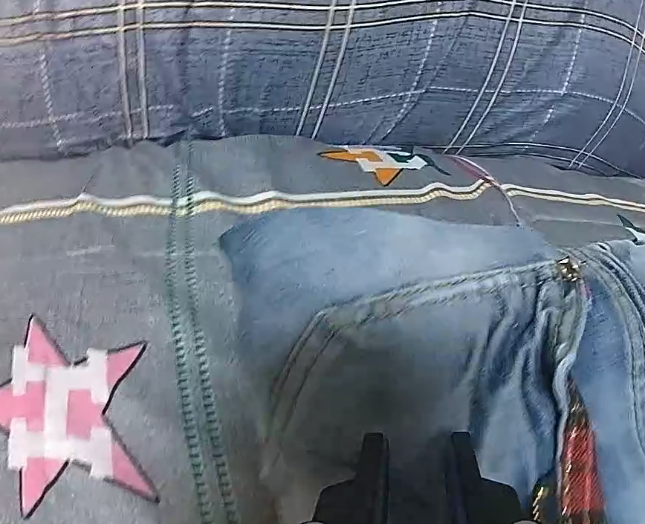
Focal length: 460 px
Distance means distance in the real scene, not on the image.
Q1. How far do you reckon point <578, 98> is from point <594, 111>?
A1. 2.9 cm

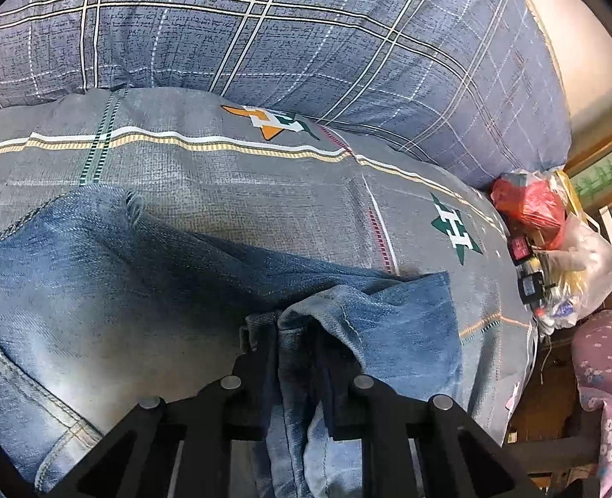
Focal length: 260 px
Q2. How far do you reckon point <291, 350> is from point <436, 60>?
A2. 37.4 cm

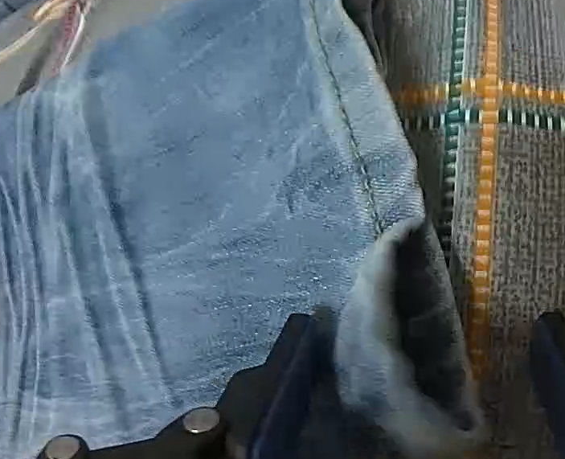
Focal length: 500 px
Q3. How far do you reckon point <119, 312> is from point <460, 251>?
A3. 10.9 cm

